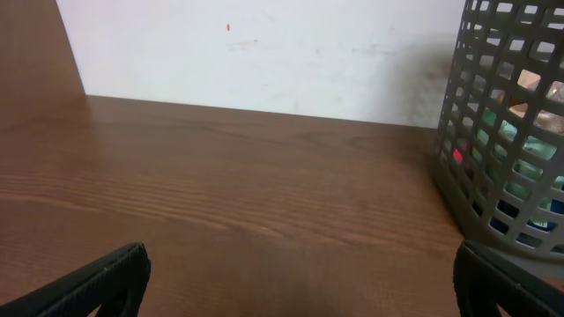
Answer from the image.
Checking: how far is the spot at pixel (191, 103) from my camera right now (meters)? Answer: ~0.643m
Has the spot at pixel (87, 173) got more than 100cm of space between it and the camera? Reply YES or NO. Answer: NO
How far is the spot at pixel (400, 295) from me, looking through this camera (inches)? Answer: ~10.5in
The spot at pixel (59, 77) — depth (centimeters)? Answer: ~59.4cm
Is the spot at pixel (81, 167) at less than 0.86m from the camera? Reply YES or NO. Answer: YES
